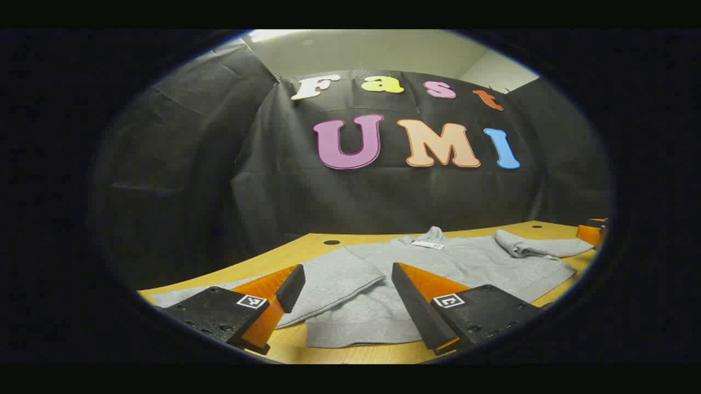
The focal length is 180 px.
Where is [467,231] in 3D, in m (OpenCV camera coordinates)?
(0.491, 0.142, 0.603)

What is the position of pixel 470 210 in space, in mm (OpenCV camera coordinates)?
(514, 45, 624)

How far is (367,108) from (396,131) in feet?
0.68

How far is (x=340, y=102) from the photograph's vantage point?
30.09 inches

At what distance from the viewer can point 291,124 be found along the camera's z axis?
0.77 meters

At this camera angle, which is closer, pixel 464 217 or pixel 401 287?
pixel 401 287

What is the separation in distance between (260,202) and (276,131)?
0.42 m

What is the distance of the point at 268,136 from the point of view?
0.77 metres

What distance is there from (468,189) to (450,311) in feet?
2.46

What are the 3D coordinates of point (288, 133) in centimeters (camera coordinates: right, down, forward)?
(-30.8, -38.3, 76.8)

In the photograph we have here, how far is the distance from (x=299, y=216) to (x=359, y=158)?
1.275 feet

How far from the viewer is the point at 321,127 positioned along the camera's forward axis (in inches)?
29.58

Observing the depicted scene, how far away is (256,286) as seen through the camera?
9.1 cm

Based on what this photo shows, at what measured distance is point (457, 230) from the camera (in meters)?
0.65

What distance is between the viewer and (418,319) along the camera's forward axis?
74 millimetres

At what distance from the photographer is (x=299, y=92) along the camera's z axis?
78.8 cm

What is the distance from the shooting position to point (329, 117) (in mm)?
759

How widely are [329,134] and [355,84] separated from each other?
0.41 meters

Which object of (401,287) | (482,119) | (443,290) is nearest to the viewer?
(443,290)

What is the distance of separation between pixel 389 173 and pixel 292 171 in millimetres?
432

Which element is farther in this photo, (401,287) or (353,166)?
(353,166)

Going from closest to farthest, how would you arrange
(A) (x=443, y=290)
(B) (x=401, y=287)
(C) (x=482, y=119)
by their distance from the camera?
(A) (x=443, y=290) → (B) (x=401, y=287) → (C) (x=482, y=119)
